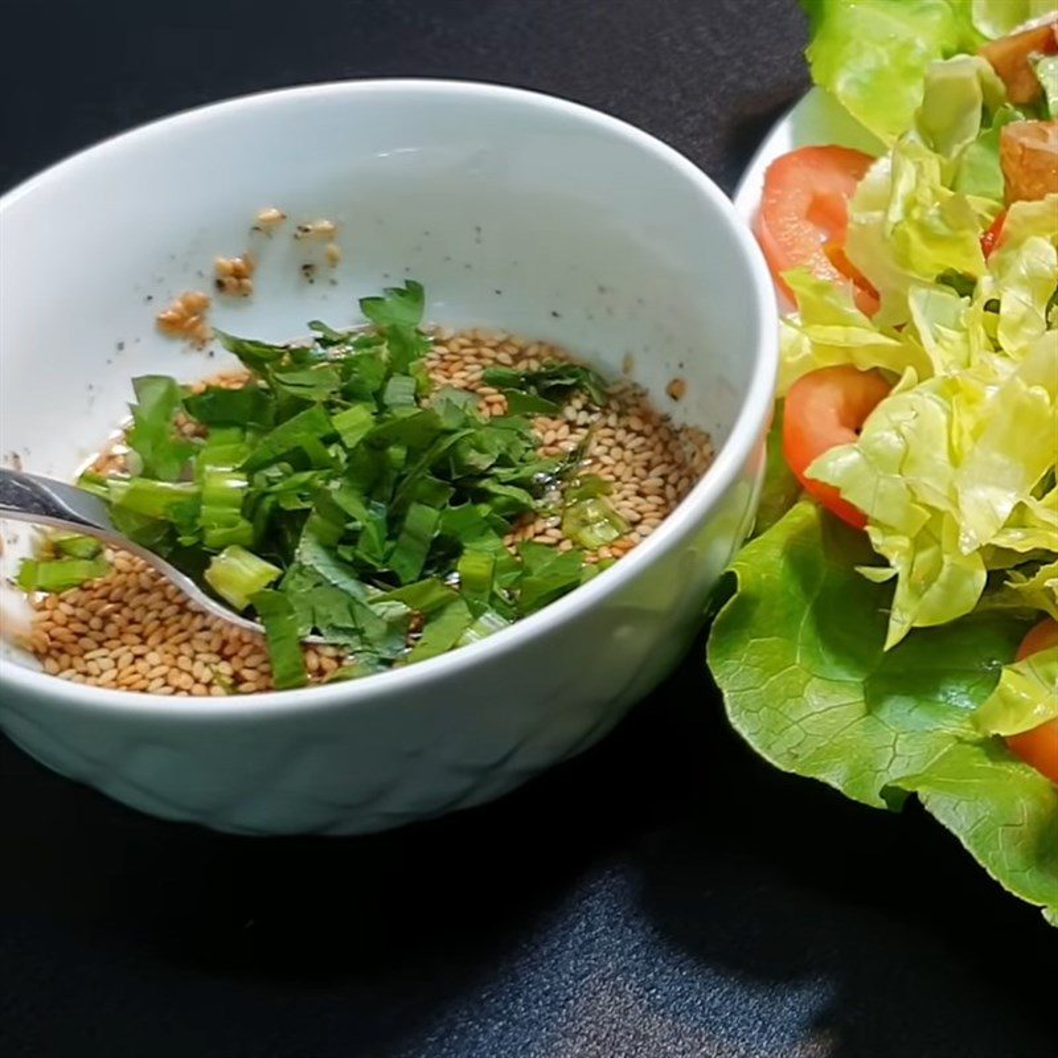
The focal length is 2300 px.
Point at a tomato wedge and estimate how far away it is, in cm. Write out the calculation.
Position in the image: (813, 217)
Endpoints: (804, 147), (862, 311)
Apparent size = √((862 − 804)² + (311 − 147)²) = 174 px
Real size ≈ 3.2 cm
Depth = focal length × real size / apparent size = 2300 × 3.2 / 174 = 42.3 cm
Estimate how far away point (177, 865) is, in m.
0.371
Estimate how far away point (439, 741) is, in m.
0.332
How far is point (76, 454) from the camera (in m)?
0.422
